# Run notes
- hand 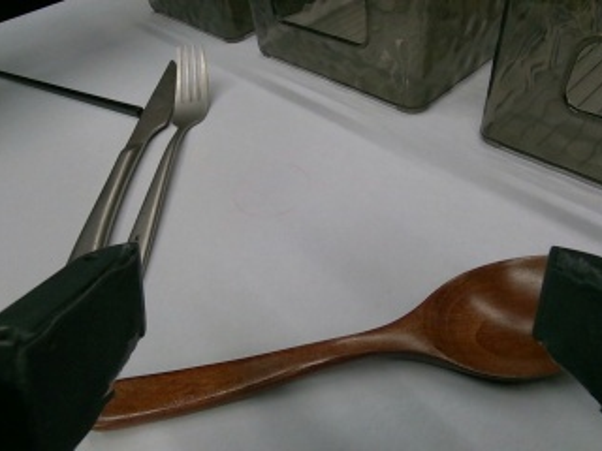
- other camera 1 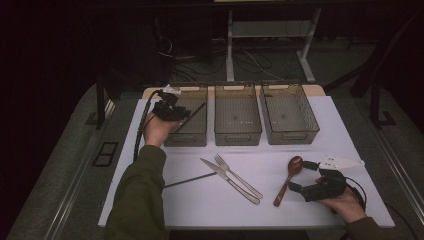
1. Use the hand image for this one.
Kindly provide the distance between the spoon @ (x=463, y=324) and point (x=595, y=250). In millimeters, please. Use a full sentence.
The distance from the spoon @ (x=463, y=324) to point (x=595, y=250) is 64 millimetres.
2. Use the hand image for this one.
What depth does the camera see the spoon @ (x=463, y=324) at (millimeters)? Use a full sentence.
The spoon @ (x=463, y=324) lies at roughly 141 millimetres from the camera.
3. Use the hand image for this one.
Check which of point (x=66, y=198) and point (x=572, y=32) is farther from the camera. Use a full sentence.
Out of point (x=66, y=198) and point (x=572, y=32), the one further from the camera is point (x=66, y=198).
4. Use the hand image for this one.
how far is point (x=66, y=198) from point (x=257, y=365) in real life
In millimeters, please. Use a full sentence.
The distance of point (x=257, y=365) from point (x=66, y=198) is about 159 millimetres.
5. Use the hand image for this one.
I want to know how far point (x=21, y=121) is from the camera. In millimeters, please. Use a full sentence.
Point (x=21, y=121) appears at a camera distance of 297 millimetres.
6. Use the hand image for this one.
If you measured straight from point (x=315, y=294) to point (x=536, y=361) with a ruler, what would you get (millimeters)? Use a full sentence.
The direct distance between point (x=315, y=294) and point (x=536, y=361) works out to 79 millimetres.
